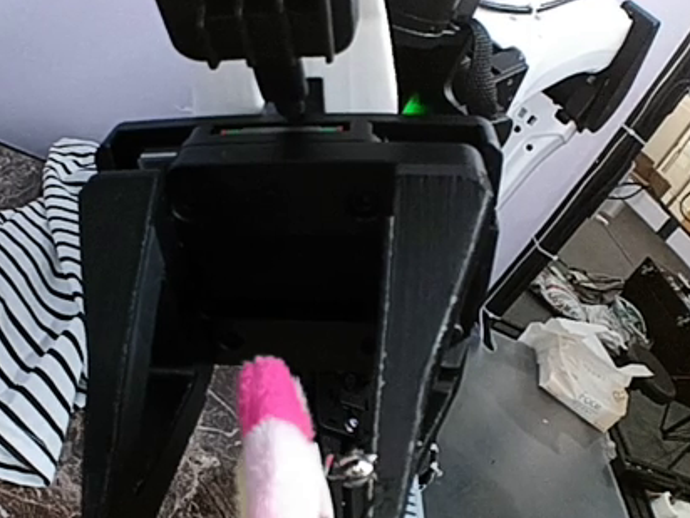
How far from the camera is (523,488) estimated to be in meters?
0.61

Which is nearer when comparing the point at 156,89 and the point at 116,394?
the point at 116,394

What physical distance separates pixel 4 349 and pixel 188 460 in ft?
0.55

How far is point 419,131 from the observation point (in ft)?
0.45

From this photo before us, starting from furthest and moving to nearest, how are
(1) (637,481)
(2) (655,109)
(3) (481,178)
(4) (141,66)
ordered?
1. (1) (637,481)
2. (2) (655,109)
3. (4) (141,66)
4. (3) (481,178)

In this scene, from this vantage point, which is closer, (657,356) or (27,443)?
(27,443)

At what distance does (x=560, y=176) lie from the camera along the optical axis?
72.9 centimetres

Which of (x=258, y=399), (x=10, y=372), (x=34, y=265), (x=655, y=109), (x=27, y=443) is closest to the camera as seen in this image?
(x=258, y=399)

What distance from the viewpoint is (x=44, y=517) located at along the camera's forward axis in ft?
1.04

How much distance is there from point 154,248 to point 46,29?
60.6 centimetres

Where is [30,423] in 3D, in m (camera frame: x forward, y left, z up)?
(0.338, 0.212, -0.110)

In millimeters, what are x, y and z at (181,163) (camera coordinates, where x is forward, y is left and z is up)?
(125, 36, 22)

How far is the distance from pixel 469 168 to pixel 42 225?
46.2 cm

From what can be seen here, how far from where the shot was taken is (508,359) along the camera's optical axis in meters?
0.82

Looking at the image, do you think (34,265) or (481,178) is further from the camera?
(34,265)

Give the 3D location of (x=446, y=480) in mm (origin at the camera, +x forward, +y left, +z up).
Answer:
(554, -108, -223)

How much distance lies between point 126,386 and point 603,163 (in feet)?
2.40

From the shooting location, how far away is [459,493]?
1.802ft

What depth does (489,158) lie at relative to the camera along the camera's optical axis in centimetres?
13.7

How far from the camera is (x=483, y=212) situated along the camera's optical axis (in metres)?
0.11

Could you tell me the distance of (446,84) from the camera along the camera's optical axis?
0.733ft

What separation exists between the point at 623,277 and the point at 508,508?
12.675 feet

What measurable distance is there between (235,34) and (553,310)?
3.36 metres
